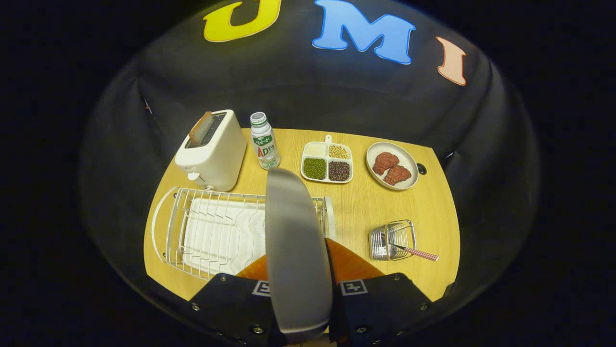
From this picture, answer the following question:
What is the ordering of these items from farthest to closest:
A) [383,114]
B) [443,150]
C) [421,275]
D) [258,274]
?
[443,150], [383,114], [421,275], [258,274]

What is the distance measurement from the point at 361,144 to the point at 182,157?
517mm

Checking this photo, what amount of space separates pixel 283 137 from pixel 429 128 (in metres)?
0.610

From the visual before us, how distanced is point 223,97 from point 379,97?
1.746 ft

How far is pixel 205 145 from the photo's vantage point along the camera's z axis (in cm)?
26.1

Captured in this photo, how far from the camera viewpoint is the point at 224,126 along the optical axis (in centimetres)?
29.7

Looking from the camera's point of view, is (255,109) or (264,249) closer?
(264,249)

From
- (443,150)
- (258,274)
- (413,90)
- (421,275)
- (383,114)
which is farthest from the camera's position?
(443,150)

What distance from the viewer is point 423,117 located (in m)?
0.469

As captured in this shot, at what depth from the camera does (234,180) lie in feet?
1.209

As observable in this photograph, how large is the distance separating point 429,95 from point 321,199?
570 millimetres

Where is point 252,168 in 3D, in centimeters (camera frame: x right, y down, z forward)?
(-16.7, -3.6, 42.0)

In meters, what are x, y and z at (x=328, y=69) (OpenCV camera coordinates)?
(0.046, -0.366, 0.349)

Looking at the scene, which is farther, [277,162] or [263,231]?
[277,162]

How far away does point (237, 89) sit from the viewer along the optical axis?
38.9 cm

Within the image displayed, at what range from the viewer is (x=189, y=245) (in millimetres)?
271

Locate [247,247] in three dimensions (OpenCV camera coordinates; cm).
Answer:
(-14.5, 17.2, 29.9)

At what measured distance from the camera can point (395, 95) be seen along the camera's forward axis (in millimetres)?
408

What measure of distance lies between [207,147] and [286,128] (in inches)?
14.19

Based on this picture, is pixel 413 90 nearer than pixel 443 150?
Yes

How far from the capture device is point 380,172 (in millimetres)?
429

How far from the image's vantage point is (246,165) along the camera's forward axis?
16.70 inches

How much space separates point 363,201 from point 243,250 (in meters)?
0.324
